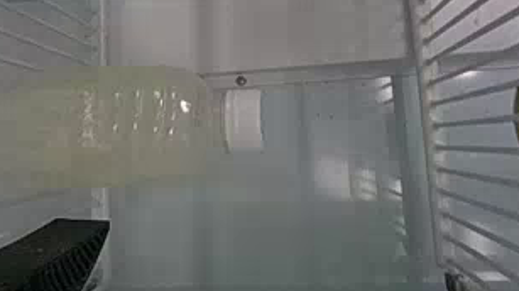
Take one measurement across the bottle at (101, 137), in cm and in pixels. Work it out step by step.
Real span: about 5.8 cm
Edges: (99, 68), (103, 186)
Span in pixels = sqrt((103 - 99)^2 + (186 - 68)^2) = 118 px
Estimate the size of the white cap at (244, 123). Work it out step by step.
Real span: about 2.8 cm
Edges: (244, 90), (244, 149)
Span in pixels = 149 - 90 = 59 px
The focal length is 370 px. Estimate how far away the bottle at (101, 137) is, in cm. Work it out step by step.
Depth = focal length * real span / span in pixels = 370 * 5.8 / 118 = 18.2 cm
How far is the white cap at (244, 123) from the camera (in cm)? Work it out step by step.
Depth = focal length * real span / span in pixels = 370 * 2.8 / 59 = 17.6 cm
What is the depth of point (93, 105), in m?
0.17
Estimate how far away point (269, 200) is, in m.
0.33
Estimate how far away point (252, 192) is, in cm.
33.1
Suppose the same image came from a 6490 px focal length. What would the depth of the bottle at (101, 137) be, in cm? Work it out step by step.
Depth = focal length * real span / span in pixels = 6490 * 5.8 / 118 = 319.0 cm
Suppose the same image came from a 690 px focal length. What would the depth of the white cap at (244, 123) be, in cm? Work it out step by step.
Depth = focal length * real span / span in pixels = 690 * 2.8 / 59 = 32.7 cm
